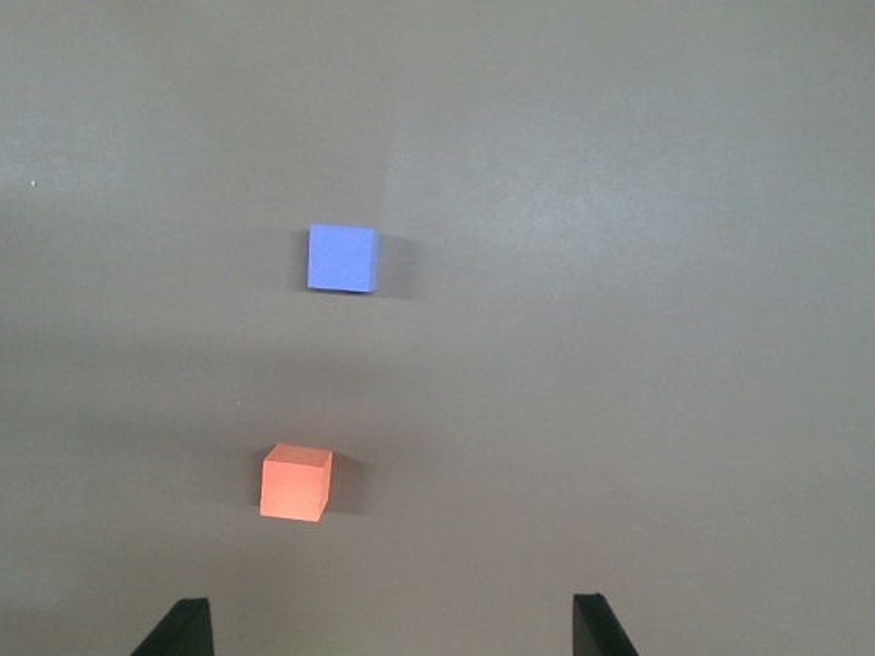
object width the blue block located at 343,252: 6 centimeters
the orange block located at 297,471 est. width: 7 centimeters
